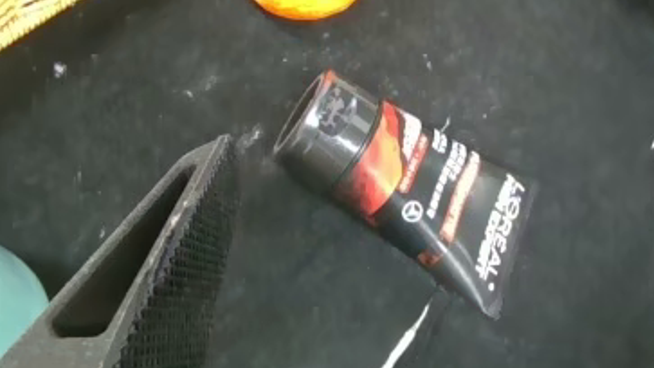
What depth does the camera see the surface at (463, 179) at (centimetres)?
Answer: 26.6
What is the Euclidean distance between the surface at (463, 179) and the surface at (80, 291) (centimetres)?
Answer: 20.7
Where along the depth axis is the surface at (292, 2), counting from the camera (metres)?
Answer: 0.276
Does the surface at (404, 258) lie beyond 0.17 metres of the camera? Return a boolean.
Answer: True
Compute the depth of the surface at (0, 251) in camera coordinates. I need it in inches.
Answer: 7.8
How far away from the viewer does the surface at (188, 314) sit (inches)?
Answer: 3.8
